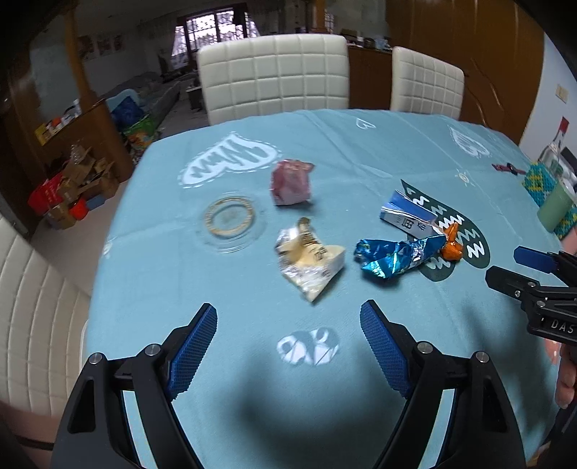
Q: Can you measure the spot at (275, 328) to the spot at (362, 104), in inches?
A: 26.8
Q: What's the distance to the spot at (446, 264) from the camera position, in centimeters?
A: 20.6
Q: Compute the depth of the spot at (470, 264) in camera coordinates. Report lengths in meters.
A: 0.203
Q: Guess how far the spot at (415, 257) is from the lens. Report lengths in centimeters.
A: 18.6
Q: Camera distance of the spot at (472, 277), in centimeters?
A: 19.3
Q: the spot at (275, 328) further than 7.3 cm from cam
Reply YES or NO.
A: YES
